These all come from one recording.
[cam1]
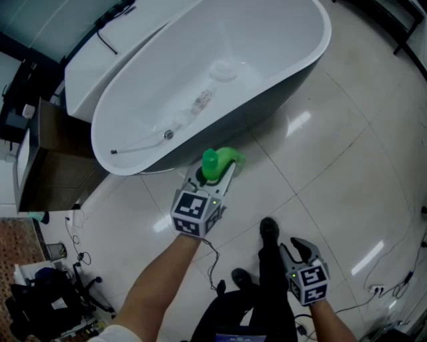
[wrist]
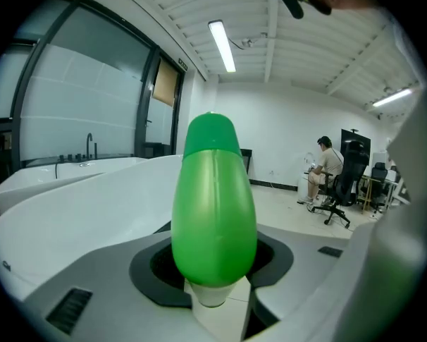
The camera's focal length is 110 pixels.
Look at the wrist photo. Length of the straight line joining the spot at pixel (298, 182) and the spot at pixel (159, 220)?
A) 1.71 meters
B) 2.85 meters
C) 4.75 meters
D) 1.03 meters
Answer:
B)
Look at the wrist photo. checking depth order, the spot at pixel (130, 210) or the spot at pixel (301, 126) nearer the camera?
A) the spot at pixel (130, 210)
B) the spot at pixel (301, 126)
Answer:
A)
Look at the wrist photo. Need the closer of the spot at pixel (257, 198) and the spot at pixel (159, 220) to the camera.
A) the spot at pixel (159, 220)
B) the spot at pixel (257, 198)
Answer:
A)
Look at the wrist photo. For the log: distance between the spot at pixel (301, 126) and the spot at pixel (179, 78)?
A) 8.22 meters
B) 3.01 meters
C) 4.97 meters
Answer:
B)
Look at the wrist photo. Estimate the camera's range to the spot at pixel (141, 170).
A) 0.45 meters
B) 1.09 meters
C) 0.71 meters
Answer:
C)
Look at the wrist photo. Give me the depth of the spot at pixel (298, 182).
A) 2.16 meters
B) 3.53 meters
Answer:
A)
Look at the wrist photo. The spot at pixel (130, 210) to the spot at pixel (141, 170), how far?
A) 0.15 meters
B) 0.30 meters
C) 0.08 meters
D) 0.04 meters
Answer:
B)
